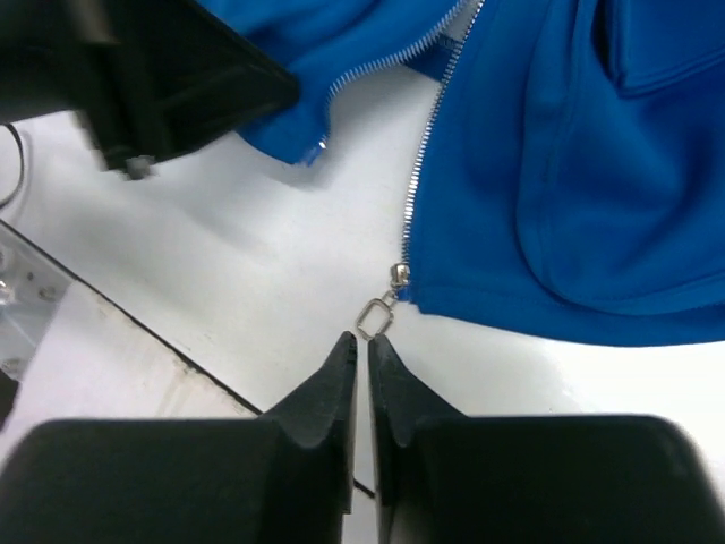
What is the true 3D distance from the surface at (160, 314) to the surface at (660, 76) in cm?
30.8
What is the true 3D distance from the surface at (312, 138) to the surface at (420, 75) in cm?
7.8
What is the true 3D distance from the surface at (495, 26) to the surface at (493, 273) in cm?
10.8
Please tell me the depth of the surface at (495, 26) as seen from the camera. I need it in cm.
18.0
